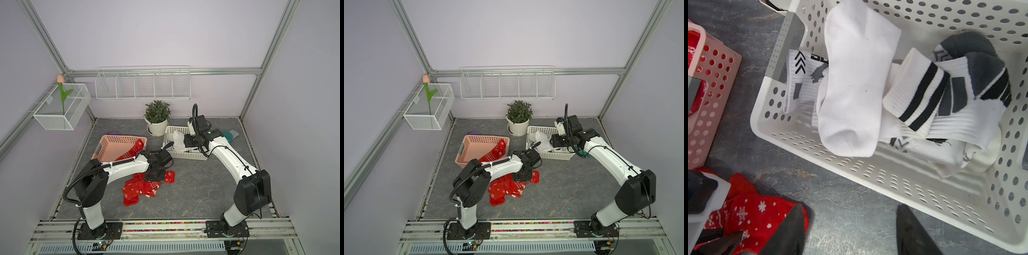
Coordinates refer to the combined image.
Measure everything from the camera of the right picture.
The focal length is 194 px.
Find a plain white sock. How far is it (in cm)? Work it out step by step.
Pixel: (854, 74)
Opposite edges: (836, 155), (867, 6)
Size in the image = sqrt((867 - 836)^2 + (155 - 6)^2) = 152 px
True size ≈ 16.4 cm
Depth = focal length * true size / size in the image = 194 * 16.4 / 152 = 20.9 cm
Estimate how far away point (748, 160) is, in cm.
31.3
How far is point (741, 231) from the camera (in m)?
0.276
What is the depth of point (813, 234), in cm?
27.6
